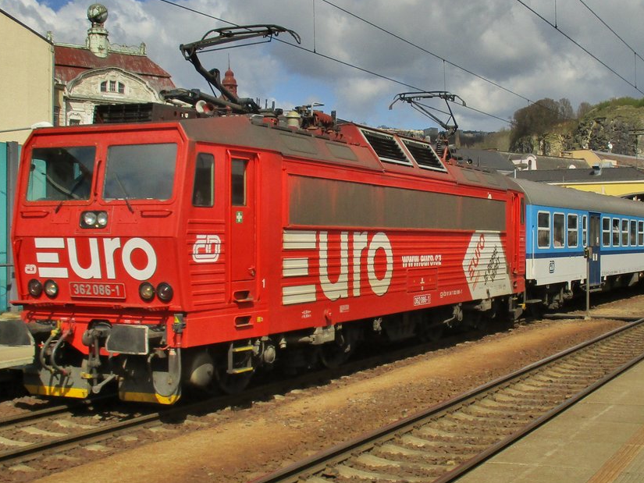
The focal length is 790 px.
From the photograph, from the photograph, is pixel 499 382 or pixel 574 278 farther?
pixel 574 278

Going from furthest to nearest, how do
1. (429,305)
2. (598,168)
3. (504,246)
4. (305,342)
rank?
1. (598,168)
2. (504,246)
3. (429,305)
4. (305,342)

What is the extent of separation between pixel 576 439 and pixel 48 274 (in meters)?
6.08

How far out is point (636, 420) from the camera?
862cm

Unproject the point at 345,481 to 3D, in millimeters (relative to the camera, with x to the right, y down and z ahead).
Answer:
(208, 2126, 7000)

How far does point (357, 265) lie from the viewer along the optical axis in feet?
38.0

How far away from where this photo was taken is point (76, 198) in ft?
30.1

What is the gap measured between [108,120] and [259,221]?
7.04ft

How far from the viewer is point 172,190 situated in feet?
28.0

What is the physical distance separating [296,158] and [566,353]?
6.38 meters

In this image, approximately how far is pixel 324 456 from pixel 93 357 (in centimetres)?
300

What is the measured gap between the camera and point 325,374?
11.9m

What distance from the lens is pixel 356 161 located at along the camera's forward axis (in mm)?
11498

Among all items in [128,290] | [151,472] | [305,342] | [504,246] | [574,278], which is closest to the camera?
[151,472]

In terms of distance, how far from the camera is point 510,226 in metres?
17.1

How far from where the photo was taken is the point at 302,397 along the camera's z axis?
10597mm

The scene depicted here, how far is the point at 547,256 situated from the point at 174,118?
12419mm

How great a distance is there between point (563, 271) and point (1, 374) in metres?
14.0

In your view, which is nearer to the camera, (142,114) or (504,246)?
(142,114)

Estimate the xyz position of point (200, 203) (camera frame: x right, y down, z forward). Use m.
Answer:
(-1.33, -0.42, 8.75)

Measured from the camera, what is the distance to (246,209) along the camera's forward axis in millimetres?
9319

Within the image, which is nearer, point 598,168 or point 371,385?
point 371,385

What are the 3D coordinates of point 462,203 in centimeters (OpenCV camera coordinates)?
(263, -72, 1468)
